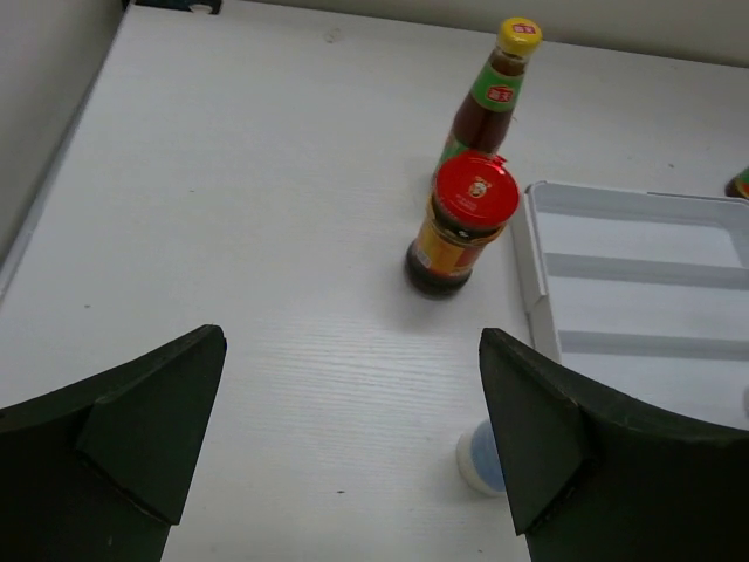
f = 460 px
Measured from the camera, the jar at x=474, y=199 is thirty-four centimetres away.
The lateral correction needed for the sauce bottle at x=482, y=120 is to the right.
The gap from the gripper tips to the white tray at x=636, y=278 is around forty-four centimetres.
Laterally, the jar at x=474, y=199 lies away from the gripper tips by eight centimetres to the right.
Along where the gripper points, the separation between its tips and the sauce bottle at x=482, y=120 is twenty-nine centimetres.
